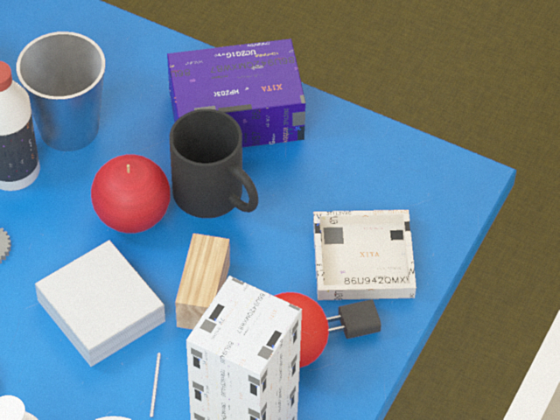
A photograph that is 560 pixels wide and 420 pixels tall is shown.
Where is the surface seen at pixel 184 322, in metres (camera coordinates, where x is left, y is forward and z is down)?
(0.094, 1.763, 0.110)

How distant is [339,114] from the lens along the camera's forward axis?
1.933m

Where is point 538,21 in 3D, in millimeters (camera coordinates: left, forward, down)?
(-405, 2826, -296)

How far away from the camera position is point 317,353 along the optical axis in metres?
1.714

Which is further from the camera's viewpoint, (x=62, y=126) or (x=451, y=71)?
(x=451, y=71)

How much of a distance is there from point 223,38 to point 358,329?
1120mm

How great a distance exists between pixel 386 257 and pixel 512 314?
72.4 centimetres

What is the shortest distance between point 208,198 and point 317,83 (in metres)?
0.950

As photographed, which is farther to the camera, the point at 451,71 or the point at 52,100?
the point at 451,71

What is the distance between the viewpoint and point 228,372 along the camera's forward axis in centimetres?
153.6

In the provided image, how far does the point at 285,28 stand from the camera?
2.810 m

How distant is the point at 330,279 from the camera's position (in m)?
1.804

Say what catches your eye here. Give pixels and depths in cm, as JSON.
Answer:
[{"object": "mug", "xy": [213, 179], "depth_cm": 179.8}]

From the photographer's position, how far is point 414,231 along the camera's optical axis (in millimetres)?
1844

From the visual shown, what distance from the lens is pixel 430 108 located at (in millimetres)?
2719

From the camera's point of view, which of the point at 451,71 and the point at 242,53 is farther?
the point at 451,71

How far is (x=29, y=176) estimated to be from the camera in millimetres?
1862

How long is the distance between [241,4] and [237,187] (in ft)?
3.425
